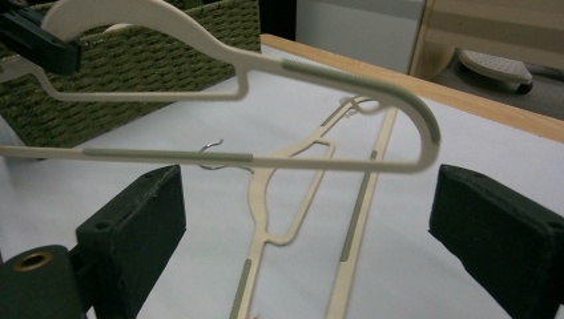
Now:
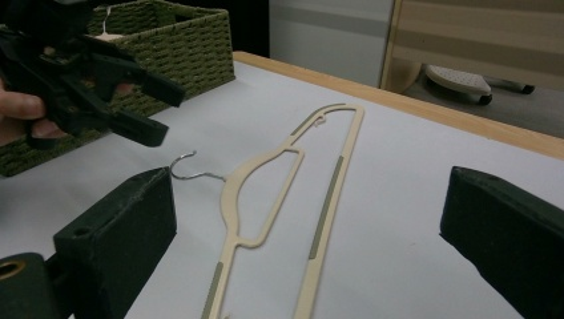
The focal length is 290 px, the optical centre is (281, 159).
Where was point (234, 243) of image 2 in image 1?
[263, 240]
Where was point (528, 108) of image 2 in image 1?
out of view
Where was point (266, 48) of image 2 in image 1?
[293, 31]
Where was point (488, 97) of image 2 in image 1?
[528, 86]
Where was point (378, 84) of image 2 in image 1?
[407, 70]
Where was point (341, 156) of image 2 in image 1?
[374, 150]
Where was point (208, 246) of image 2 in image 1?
[236, 241]
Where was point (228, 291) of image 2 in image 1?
[256, 290]
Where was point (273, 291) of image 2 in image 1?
[303, 293]
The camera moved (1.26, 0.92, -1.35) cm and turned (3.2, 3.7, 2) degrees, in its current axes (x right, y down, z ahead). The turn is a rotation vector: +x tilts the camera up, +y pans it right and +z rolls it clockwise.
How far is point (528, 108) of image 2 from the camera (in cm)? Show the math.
Match in image 1: out of view, so can't triangulate
Estimated depth ≈ 160.6 cm
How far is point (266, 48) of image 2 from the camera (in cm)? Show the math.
Match in image 1: (293, 31)
Lens distortion: small
With the camera's turn undone = (293, 31) rotated by (-3.2, -3.7, -2) degrees = (270, 50)
Parallax in x = 270 - 266 = 4 px, too small to triangulate
Estimated depth ≈ 158.4 cm
